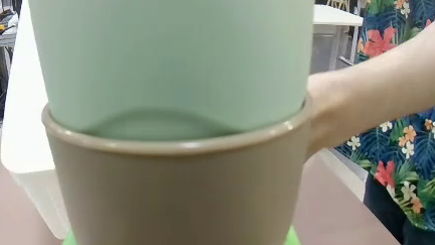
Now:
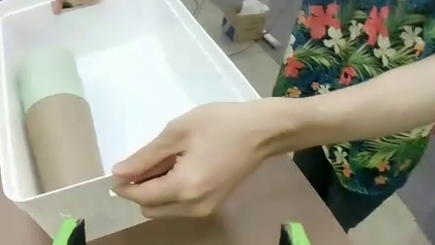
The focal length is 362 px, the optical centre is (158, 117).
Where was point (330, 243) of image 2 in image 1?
out of view
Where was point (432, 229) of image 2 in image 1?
out of view
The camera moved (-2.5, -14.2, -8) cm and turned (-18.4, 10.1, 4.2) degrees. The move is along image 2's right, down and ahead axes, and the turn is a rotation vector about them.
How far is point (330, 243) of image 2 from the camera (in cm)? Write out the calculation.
In image 1: out of view, so can't triangulate
Depth ≈ 52.1 cm
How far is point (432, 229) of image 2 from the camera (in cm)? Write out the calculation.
In image 1: out of view, so can't triangulate
Depth ≈ 147.7 cm
